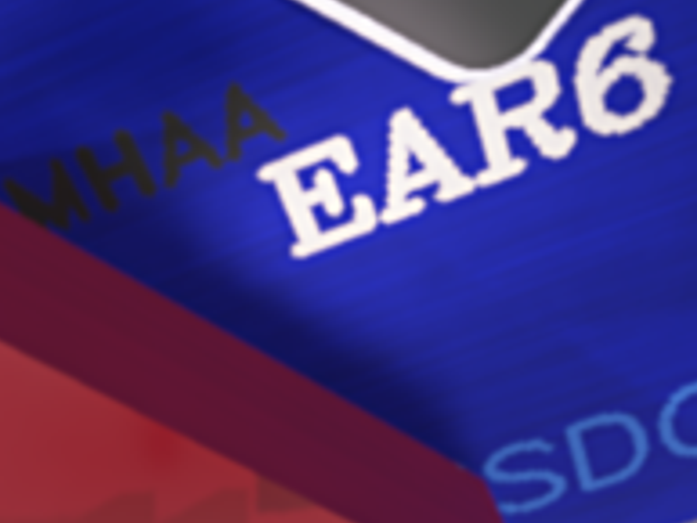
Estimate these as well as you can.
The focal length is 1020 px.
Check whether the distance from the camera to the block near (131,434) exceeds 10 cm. Yes
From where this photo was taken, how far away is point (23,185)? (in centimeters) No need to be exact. Looks like 14 cm.
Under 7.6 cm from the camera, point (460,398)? No
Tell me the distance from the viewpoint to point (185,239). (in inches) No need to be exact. About 6 in from the camera.
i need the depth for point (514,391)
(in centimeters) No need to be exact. 19 cm or so.
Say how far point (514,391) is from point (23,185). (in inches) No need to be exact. Estimated: 4 in.
